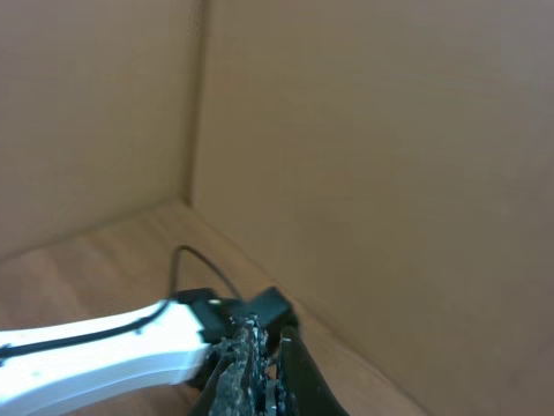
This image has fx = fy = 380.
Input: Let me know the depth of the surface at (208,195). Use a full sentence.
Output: The z-distance from the camera to the surface at (208,195) is 101.5 cm.
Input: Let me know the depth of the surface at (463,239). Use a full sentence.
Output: The z-distance from the camera to the surface at (463,239) is 56.4 cm.
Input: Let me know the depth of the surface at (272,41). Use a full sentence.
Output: The z-distance from the camera to the surface at (272,41) is 69.9 cm.
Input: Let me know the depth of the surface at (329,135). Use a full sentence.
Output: The z-distance from the camera to the surface at (329,135) is 67.6 cm.
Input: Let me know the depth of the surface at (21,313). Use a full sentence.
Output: The z-distance from the camera to the surface at (21,313) is 73.9 cm.
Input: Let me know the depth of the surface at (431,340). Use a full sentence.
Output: The z-distance from the camera to the surface at (431,340) is 65.9 cm.
